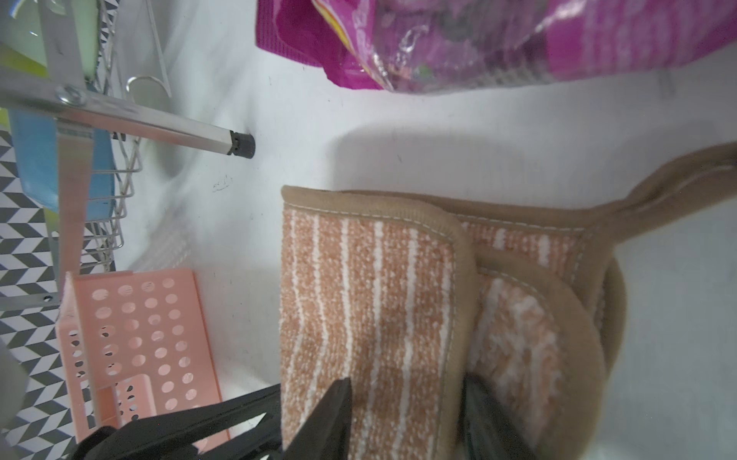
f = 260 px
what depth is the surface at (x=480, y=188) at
9.8 cm.
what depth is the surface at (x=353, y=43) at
7.4 cm.
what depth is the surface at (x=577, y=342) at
6.9 cm.
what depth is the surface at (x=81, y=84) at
12.5 cm.
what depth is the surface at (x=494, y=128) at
9.4 cm.
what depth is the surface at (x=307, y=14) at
8.5 cm.
